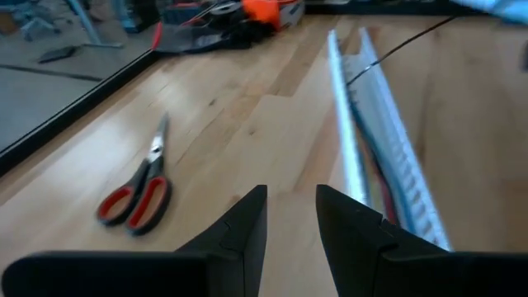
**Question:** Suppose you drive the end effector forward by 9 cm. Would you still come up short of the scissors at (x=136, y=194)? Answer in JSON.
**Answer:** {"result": true}

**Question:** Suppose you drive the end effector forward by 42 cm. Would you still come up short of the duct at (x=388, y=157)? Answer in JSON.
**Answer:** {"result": false}

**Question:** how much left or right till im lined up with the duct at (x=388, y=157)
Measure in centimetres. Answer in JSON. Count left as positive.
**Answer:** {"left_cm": -12.1}

